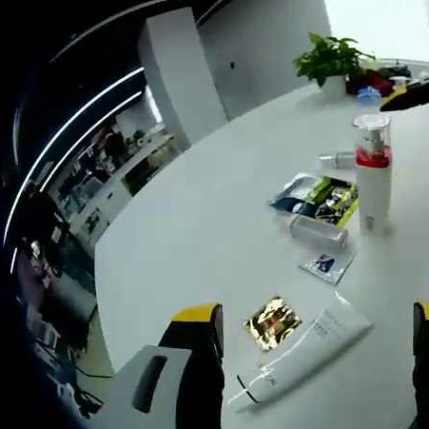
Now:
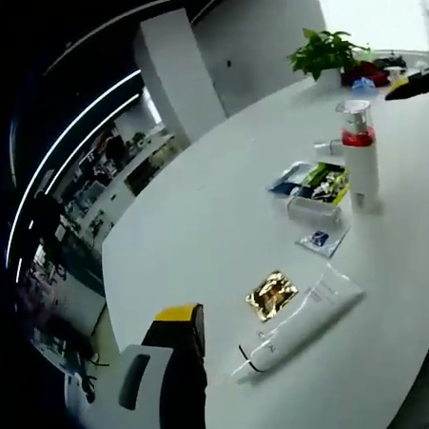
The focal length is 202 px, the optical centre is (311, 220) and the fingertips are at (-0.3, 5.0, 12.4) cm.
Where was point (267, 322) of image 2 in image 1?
[267, 353]
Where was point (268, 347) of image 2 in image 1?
[269, 380]
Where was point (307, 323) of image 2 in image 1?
[311, 356]
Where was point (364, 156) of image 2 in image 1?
[378, 177]
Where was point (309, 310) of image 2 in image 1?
[313, 343]
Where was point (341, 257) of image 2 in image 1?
[347, 285]
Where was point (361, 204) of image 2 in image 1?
[371, 228]
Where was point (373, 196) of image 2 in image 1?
[383, 220]
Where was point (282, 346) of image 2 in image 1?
[284, 380]
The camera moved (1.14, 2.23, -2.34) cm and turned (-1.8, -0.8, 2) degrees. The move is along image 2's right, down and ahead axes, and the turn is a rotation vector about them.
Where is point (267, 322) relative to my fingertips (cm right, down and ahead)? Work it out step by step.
Same point in image 1: (267, 353)
Lens distortion: too large to triangulate
Depth by eye ≈ 20.7 cm
Right of the camera ≈ -5.1 cm
Down from the camera ≈ 11.8 cm
Offset = (right, down, depth) - fingertips = (-5.1, 11.8, 20.7) - (-0.3, 5.0, 12.4) = (-4.8, 6.8, 8.3) cm
Would closing now pinch that exact spot? no
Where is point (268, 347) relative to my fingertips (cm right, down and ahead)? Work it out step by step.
Same point in image 1: (269, 380)
Lens distortion: too large to triangulate
Depth by eye ≈ 18.4 cm
Right of the camera ≈ -4.7 cm
Down from the camera ≈ 13.8 cm
Offset = (right, down, depth) - fingertips = (-4.7, 13.8, 18.4) - (-0.3, 5.0, 12.4) = (-4.4, 8.8, 6.0) cm
Would closing now pinch that exact spot? no
